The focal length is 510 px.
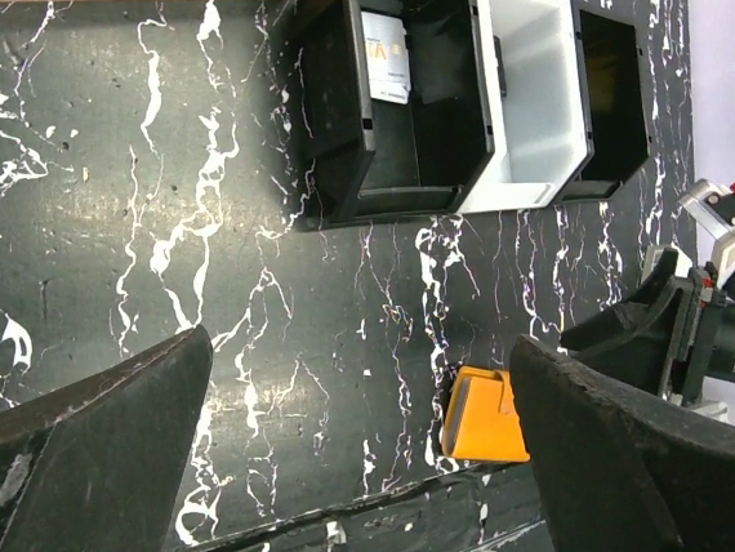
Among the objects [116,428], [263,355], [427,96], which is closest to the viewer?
[116,428]

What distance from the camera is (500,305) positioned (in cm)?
49.1

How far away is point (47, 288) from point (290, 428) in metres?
0.181

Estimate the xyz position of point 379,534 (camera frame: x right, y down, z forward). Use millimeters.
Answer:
(10, 208, 406)

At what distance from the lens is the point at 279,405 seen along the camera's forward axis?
35.7cm

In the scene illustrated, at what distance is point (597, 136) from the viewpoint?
0.549 metres

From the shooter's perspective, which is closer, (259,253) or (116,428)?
(116,428)

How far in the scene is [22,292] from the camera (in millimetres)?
272

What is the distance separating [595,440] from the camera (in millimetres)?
92

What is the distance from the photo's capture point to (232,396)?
1.108ft

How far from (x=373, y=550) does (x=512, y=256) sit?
0.961 ft

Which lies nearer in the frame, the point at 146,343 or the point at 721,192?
the point at 146,343

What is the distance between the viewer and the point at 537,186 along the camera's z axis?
45.6 centimetres

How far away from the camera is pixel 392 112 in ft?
1.368

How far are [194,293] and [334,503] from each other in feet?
0.625

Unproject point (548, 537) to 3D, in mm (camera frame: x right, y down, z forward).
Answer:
(186, 268, 518)

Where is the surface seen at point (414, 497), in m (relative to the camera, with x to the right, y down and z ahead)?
(0.040, 0.187, 0.428)

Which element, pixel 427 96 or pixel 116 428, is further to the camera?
pixel 427 96

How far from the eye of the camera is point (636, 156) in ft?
1.703

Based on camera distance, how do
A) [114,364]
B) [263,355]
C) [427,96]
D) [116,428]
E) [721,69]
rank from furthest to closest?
[721,69]
[427,96]
[263,355]
[114,364]
[116,428]

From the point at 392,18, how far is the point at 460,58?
0.074 metres

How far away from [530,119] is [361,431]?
1.060 ft

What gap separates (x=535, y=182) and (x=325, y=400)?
269 mm
